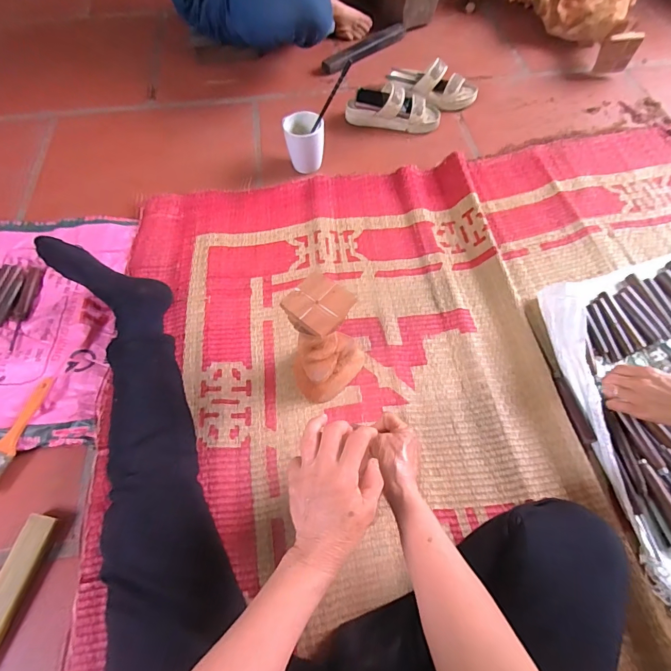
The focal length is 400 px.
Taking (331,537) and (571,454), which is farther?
(571,454)

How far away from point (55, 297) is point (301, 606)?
2.235 ft

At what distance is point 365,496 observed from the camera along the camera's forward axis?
15.74 inches

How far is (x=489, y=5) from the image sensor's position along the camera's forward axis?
1176 millimetres

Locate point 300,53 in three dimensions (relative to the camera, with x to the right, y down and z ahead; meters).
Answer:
(-0.097, -0.774, 1.098)

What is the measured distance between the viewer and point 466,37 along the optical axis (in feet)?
3.73

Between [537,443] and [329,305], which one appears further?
[537,443]

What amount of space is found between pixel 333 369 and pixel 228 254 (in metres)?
0.33

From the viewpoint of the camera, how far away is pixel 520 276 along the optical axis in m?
0.76

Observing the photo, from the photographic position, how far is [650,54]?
1.08 metres

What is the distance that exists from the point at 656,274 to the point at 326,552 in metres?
0.77

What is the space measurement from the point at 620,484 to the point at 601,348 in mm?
227

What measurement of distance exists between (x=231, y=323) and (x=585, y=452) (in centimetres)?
59.7

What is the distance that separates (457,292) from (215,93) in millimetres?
857

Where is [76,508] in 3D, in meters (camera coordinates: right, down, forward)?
(-0.369, 0.247, 0.568)

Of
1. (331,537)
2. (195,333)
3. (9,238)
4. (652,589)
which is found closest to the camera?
(331,537)

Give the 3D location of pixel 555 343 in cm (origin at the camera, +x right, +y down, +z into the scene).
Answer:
(36.8, 1.3, 67.0)

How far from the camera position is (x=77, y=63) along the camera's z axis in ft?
3.51

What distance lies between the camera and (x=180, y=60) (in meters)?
1.09

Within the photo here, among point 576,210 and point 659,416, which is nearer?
point 659,416

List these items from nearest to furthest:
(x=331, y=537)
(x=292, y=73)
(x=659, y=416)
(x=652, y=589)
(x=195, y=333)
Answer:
1. (x=331, y=537)
2. (x=652, y=589)
3. (x=659, y=416)
4. (x=195, y=333)
5. (x=292, y=73)

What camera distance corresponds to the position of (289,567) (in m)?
0.37

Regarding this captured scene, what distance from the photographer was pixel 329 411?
2.099 ft
